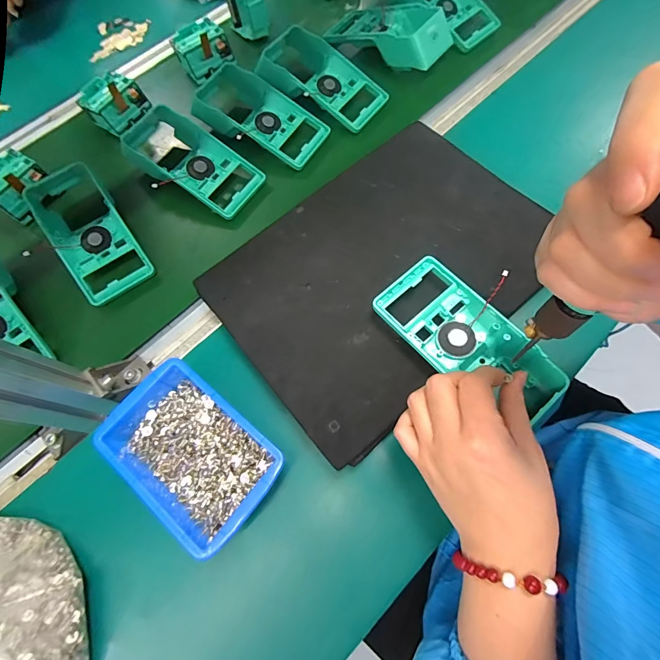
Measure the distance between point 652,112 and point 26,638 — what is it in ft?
1.594

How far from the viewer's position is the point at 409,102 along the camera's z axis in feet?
1.706

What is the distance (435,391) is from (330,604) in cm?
21.9

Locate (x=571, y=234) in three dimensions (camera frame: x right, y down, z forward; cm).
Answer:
(10.4, -4.1, 15.5)

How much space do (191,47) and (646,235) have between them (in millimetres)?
639

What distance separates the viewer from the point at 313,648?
0.300 m

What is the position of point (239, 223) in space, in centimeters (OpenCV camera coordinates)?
(-11.4, -13.4, 45.6)

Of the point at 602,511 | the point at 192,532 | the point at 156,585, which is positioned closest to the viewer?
the point at 602,511

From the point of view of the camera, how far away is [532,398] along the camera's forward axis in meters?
0.354

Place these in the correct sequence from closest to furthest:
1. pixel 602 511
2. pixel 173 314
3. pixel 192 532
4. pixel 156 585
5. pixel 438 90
pixel 602 511 → pixel 192 532 → pixel 156 585 → pixel 173 314 → pixel 438 90

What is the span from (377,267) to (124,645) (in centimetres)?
40.2

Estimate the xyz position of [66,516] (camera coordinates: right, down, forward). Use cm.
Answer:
(-24.5, 17.4, 33.6)

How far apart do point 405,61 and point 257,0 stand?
0.809ft

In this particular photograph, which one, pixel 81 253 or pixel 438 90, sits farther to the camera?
pixel 438 90

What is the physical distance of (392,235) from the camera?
393mm

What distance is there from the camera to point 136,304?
1.374ft

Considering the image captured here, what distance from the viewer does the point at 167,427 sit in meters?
0.341

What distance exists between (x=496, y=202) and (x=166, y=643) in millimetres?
523

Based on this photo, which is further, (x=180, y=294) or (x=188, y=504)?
(x=180, y=294)

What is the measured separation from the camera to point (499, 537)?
0.228 m

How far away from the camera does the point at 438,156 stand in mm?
425

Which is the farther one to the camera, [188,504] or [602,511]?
[188,504]

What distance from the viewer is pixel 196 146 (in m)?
0.487
